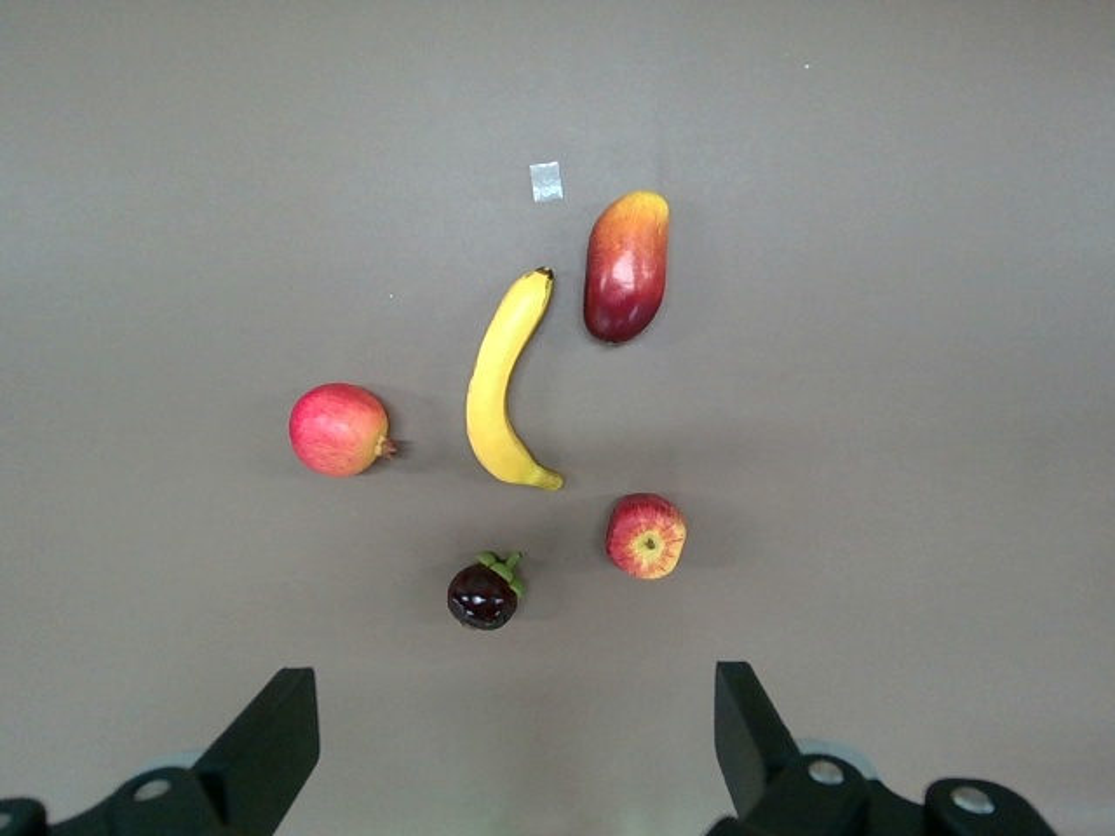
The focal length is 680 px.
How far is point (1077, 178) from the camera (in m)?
0.55
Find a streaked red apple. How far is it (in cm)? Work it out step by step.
Position in the image: (645, 539)
Endpoints: (634, 574), (657, 496)
Size in pixels = √((657 − 634)² + (574 − 496)²) = 81 px
True size ≈ 6.7 cm
Distance from the camera = focal length × true size ÷ size in pixels = 680 × 6.7 ÷ 81 = 56.2 cm
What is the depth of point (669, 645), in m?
0.64
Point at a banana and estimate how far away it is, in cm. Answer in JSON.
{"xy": [506, 457], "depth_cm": 57.0}
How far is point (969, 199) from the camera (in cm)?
55.8
